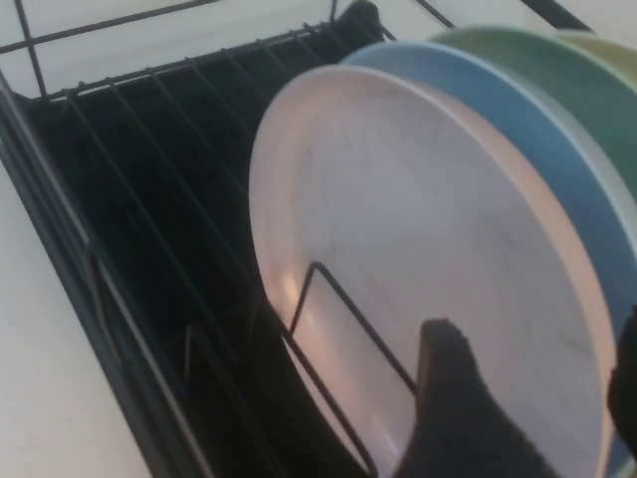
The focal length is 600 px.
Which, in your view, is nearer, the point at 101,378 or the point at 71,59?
the point at 101,378

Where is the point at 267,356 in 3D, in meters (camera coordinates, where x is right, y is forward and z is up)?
(-0.022, 0.313, -0.054)

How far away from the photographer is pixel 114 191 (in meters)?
0.360

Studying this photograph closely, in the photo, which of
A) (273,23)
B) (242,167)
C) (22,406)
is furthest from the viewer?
(273,23)

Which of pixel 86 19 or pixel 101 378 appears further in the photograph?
pixel 86 19

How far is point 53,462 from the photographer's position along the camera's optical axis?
11.34 inches

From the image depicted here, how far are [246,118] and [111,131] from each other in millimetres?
89

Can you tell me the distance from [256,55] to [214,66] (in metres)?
0.033

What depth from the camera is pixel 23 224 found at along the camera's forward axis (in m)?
0.369

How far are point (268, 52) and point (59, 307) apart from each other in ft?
0.777

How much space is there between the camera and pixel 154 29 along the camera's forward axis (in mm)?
487

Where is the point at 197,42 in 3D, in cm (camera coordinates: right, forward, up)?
(-9.1, 49.2, 17.1)

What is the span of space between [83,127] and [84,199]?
0.197ft

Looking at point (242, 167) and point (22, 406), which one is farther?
point (242, 167)

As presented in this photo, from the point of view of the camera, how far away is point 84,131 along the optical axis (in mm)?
385

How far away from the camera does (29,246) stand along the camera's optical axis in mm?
360

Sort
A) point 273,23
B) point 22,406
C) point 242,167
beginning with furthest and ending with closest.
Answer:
1. point 273,23
2. point 242,167
3. point 22,406

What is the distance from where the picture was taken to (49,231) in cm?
33.7

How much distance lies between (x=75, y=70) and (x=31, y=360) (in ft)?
0.783

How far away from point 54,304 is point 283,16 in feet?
1.067

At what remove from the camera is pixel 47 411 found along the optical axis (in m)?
0.302

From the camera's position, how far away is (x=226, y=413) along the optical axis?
290mm

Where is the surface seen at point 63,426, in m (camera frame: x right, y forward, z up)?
(-0.121, 0.299, -0.086)
